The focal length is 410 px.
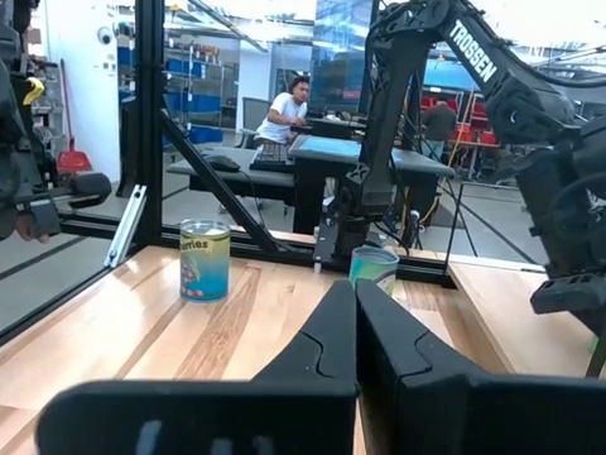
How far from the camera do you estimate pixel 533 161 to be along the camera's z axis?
1.320 ft

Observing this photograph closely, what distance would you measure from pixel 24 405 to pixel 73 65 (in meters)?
4.15

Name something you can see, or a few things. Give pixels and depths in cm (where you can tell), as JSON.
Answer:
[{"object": "person", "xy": [282, 114]}, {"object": "table", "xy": [215, 335], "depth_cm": 49.1}]

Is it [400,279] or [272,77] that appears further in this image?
[272,77]

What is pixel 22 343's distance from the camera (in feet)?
1.45

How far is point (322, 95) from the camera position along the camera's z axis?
1.89 meters

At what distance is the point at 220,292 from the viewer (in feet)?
1.90

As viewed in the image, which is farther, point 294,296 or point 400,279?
point 400,279

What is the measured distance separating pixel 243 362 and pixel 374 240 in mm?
361

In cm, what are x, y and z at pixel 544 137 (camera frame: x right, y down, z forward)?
(24.2, -9.0, 39.8)

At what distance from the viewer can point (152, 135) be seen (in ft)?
2.35

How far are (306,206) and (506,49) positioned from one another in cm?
76.6

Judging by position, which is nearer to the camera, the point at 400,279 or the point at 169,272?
the point at 169,272

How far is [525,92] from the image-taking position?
40.9cm

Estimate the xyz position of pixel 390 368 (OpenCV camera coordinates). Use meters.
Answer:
(0.014, 0.023, 0.065)

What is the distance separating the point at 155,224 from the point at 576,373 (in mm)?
673

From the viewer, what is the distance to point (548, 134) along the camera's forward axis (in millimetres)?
395

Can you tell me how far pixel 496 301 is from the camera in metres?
0.55
